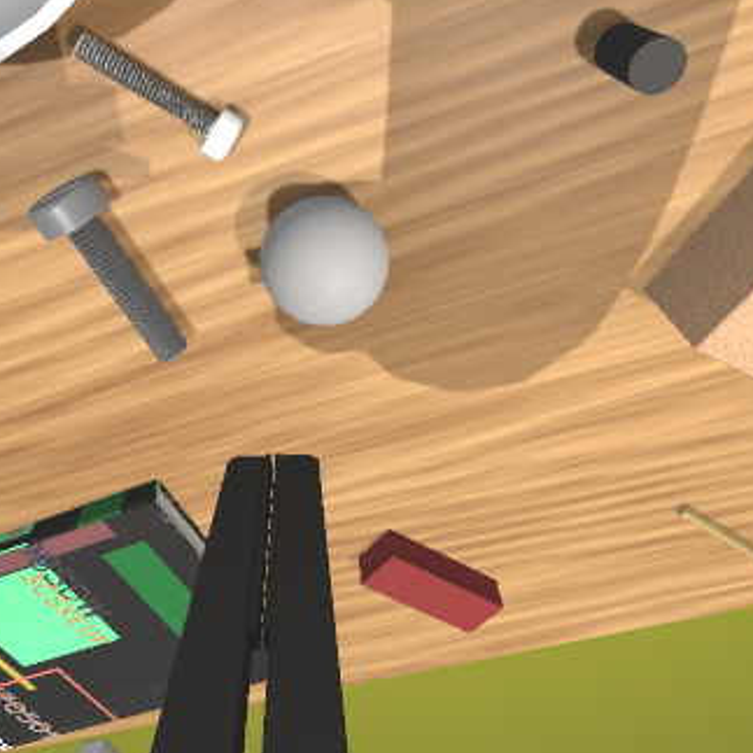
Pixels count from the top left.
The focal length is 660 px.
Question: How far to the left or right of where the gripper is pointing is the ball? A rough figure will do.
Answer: 0.01 meters right

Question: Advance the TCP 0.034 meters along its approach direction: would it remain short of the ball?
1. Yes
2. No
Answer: 1.

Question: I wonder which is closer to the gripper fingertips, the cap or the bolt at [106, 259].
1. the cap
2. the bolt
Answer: 2.

